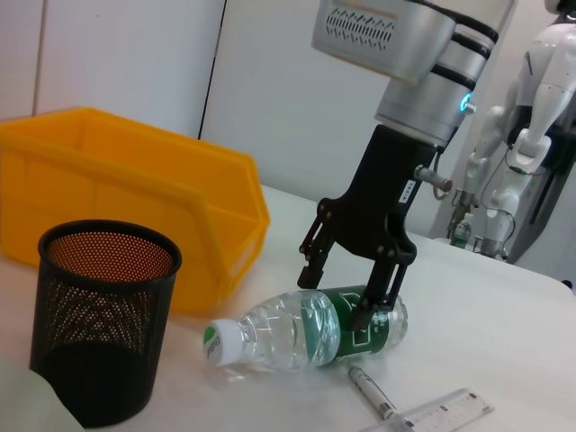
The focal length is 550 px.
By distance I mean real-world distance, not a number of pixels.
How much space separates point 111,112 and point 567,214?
5.709ft

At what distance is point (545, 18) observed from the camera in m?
2.220

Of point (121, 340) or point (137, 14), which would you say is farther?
point (137, 14)

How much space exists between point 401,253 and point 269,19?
0.537 metres

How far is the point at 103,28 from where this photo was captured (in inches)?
21.91

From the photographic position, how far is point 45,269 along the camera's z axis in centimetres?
30.6

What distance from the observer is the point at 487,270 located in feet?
2.458

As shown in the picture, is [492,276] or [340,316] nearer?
[340,316]

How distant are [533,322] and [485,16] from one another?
0.409 m

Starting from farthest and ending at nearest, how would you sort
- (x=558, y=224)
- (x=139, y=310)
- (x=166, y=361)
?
(x=558, y=224) > (x=166, y=361) > (x=139, y=310)

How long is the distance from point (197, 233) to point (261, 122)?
18.42 inches

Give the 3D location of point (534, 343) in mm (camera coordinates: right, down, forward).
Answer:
(266, 132, 584)

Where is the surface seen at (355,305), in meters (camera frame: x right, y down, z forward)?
(0.057, 0.067, 0.421)

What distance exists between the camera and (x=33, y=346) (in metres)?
0.333

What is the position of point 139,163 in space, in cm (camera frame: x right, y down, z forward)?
(-14.3, -5.6, 55.6)

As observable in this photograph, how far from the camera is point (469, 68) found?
35.2cm

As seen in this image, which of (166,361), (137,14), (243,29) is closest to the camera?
(166,361)

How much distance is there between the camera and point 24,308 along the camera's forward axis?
0.431 metres

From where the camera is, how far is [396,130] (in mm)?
373

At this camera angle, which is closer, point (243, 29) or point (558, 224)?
point (243, 29)

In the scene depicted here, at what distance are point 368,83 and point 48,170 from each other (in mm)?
500

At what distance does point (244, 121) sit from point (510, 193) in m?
1.199

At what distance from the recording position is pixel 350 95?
81.2 centimetres
